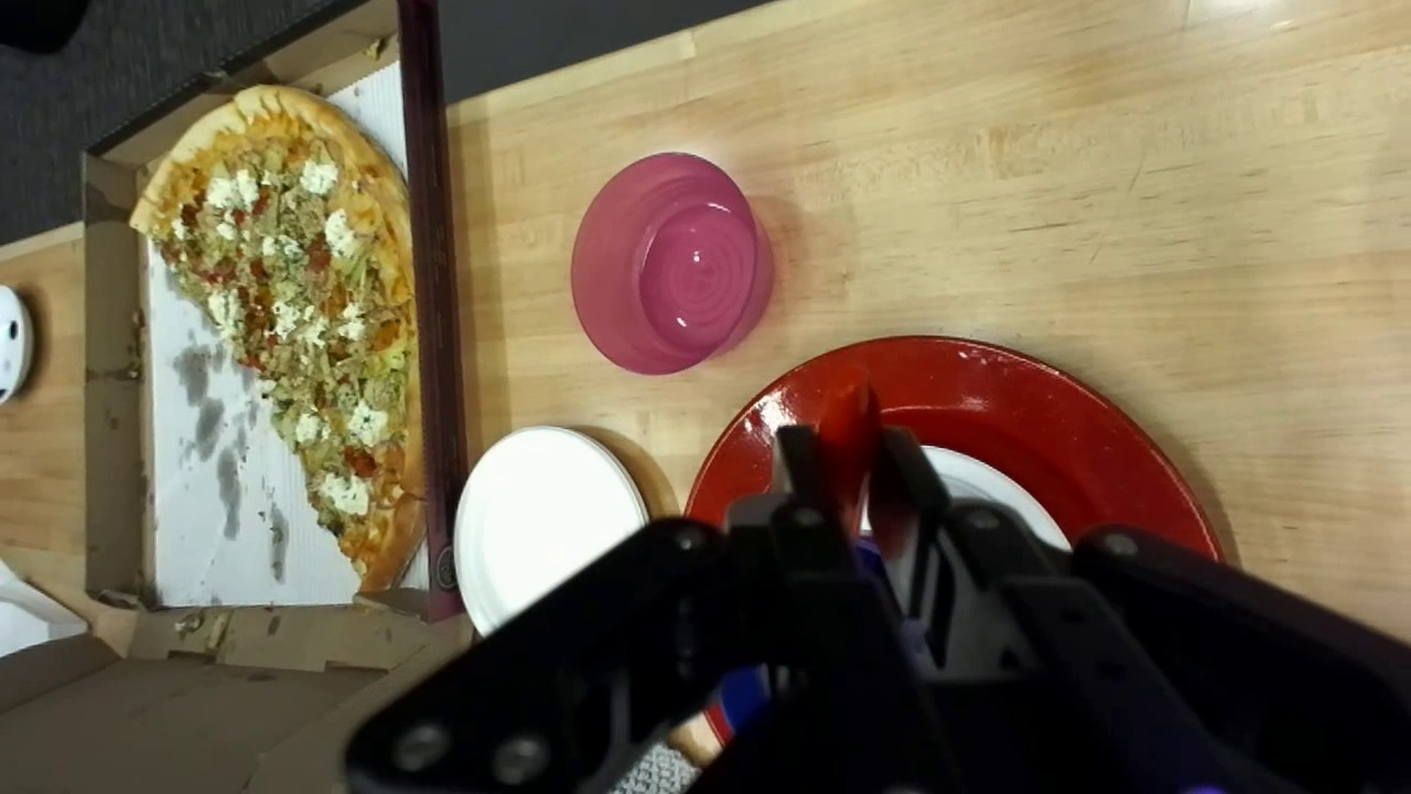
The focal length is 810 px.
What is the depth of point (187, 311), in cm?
74.1
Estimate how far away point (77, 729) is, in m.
0.57
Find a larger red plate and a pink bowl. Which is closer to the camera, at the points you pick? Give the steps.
Larger red plate: at (987, 404), depth ≈ 37.2 cm
Pink bowl: at (674, 260), depth ≈ 47.2 cm
Comparison: 37.2 < 47.2
Closer to the camera: larger red plate
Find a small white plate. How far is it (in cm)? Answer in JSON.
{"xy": [551, 508], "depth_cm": 51.7}
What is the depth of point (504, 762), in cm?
8.2
